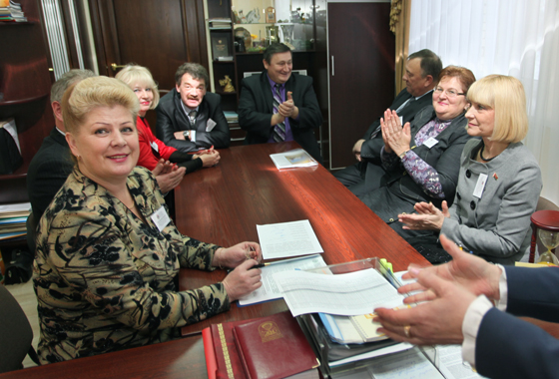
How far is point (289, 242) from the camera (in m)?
1.626
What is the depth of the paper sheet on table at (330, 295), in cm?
107.4
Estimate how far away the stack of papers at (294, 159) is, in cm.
278.3
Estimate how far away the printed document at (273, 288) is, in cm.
139.6
